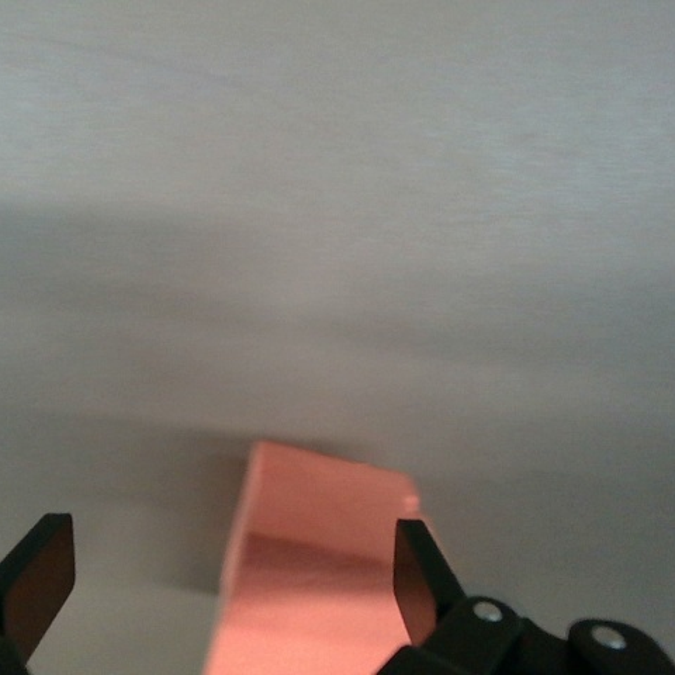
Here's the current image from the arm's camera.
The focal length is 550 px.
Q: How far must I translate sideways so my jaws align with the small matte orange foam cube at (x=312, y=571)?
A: From here, 22 mm to the right.
